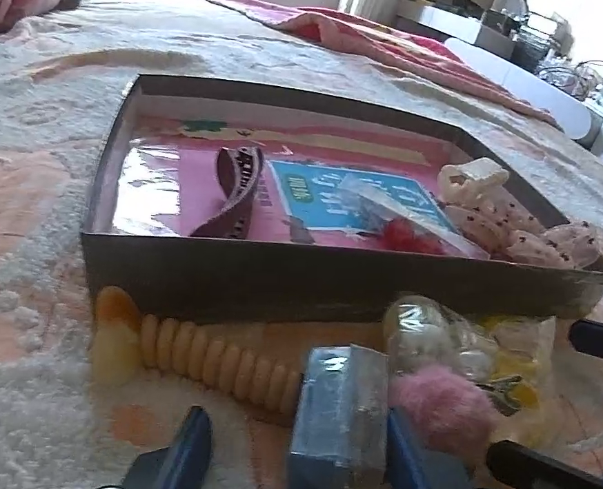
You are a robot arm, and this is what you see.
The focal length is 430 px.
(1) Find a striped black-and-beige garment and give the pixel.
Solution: There isn't a striped black-and-beige garment in this view.
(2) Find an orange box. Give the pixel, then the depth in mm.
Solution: The camera can't see the orange box from here.
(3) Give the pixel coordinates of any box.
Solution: x=337, y=291
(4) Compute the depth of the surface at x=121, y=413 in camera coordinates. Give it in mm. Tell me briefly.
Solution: The surface at x=121, y=413 appears at a camera distance of 112 mm.
